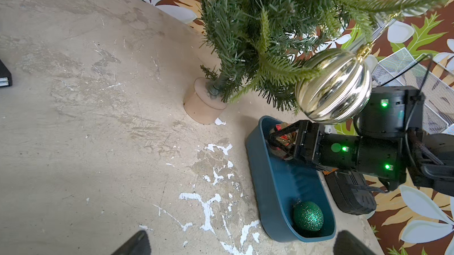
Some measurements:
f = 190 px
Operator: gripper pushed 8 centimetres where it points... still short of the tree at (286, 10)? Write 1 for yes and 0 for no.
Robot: 1
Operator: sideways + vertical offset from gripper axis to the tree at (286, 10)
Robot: right 1.5 inches, then up 4.1 inches
